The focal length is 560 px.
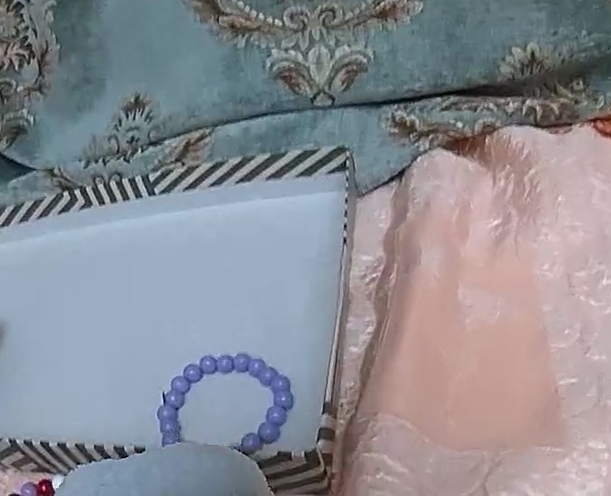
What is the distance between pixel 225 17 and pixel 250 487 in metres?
0.40

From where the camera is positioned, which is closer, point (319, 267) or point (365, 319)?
point (365, 319)

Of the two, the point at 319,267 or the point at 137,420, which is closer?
the point at 137,420

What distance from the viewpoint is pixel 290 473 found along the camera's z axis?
20.7cm

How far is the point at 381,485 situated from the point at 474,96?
329 mm

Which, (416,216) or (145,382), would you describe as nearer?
(145,382)

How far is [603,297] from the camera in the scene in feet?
0.90

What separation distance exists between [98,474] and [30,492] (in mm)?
166

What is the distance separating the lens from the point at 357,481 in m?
0.20

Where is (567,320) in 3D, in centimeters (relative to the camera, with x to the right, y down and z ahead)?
(13.8, 3.0, 27.0)

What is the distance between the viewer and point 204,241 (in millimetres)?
375

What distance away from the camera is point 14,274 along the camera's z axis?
0.41 m

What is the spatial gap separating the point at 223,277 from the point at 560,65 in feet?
1.04

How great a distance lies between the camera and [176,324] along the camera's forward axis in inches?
12.49

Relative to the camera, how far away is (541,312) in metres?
0.28

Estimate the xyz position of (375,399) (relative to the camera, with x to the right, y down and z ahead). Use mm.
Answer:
(30, 62, 229)

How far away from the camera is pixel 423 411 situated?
22.5 centimetres
